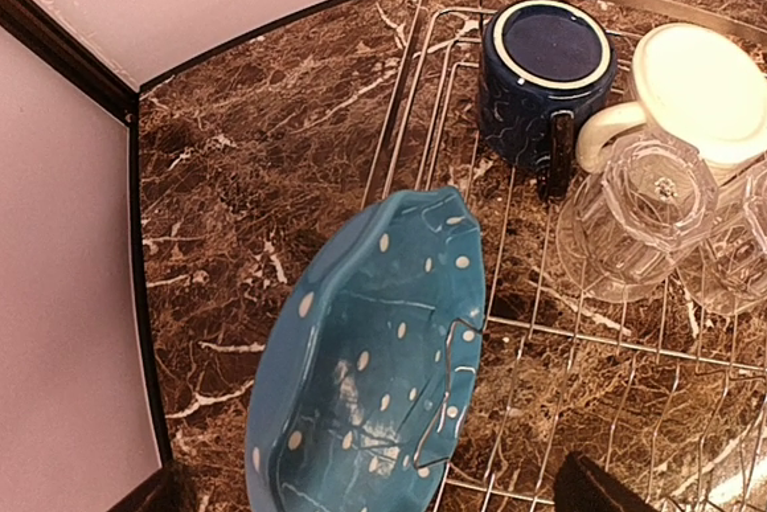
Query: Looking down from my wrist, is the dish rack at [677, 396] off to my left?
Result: Nope.
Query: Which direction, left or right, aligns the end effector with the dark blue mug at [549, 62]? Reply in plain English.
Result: For alignment with the dark blue mug at [549, 62], the direction of travel is right.
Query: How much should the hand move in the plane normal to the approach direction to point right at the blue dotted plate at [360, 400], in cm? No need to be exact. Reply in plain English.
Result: In the gripper's frame, pointing the fingers straight at the blue dotted plate at [360, 400] calls for a shift of 1 cm left and 5 cm down.
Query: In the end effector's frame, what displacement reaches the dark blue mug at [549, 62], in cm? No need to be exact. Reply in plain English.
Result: Using the gripper's own axes, the move from the fingertips to the dark blue mug at [549, 62] is 10 cm right, 9 cm up and 19 cm forward.
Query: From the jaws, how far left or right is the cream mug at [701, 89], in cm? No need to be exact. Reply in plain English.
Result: For the fingers to line up with the cream mug at [701, 89], the hand should shift 19 cm right.
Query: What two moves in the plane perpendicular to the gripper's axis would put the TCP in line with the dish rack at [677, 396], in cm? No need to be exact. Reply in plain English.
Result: The sideways and vertical offset from the gripper's axis to the dish rack at [677, 396] is 22 cm right and 11 cm down.
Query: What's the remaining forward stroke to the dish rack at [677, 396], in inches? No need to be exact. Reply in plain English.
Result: The fingertips would draw even with the dish rack at [677, 396] after a forward move of 5 in.
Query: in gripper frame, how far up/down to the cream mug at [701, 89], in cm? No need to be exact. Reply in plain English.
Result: The up/down offset of the cream mug at [701, 89] from the tool axis, in the gripper's frame, is 9 cm up.
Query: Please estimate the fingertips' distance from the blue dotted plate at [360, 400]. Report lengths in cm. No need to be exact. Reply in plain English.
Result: The gap from the gripper tips to the blue dotted plate at [360, 400] is around 10 cm.
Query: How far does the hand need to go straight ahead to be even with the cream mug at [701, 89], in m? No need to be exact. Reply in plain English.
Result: Projected onto the approach axis, the distance from the fingertips to the cream mug at [701, 89] comes to 0.16 m.
